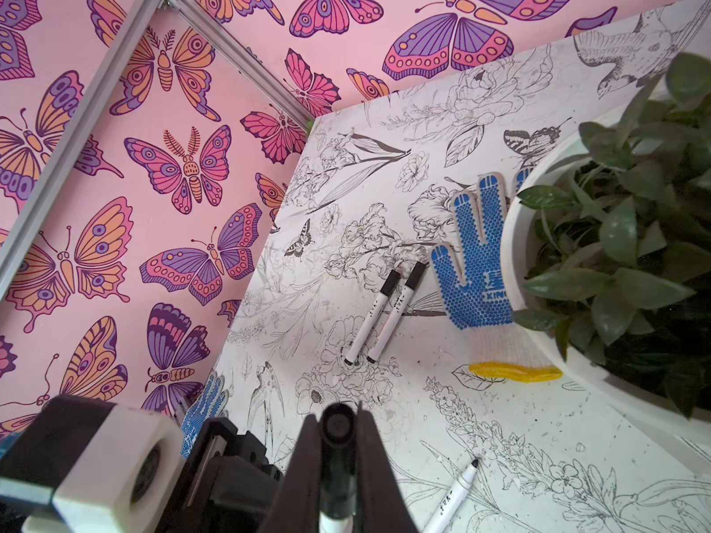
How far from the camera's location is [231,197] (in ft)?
2.297

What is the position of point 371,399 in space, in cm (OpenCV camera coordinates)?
(1.8, 15.7, 38.6)

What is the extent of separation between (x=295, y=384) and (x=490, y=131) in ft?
1.464

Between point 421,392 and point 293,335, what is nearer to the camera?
point 421,392

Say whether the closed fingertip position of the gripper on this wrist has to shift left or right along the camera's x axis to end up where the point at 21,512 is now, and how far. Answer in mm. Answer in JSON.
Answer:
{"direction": "left", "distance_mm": 108}

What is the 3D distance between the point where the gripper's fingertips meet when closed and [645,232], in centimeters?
12.6

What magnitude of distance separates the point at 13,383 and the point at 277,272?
49.4 centimetres

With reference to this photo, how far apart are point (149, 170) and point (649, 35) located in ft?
2.509

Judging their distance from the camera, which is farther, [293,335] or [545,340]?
[293,335]

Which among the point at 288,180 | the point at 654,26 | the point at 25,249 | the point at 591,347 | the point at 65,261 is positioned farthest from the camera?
the point at 288,180

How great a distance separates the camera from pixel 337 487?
8.5 cm

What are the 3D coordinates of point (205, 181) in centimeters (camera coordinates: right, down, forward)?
(-34.1, -18.1, 65.6)

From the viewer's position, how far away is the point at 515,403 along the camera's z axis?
0.291 meters

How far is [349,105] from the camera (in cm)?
68.7

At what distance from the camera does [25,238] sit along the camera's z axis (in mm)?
459

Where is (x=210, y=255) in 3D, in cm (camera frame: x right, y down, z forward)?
(-34.5, -2.6, 68.9)

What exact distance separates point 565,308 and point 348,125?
57.6cm

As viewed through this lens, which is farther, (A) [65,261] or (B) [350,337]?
(A) [65,261]

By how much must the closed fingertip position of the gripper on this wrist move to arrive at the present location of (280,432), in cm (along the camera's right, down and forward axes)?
(-11.2, 19.3, 37.2)

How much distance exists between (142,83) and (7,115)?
210mm

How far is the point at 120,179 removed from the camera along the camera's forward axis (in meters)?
0.551

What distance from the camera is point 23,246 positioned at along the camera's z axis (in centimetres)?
45.7

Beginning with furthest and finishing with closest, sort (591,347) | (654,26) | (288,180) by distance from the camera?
(288,180) → (654,26) → (591,347)

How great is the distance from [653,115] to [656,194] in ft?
0.117

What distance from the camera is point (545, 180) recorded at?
0.200m

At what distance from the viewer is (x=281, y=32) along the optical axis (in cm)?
56.2

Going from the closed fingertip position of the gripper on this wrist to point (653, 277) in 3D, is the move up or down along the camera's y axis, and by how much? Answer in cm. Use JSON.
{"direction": "up", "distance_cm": 4.5}
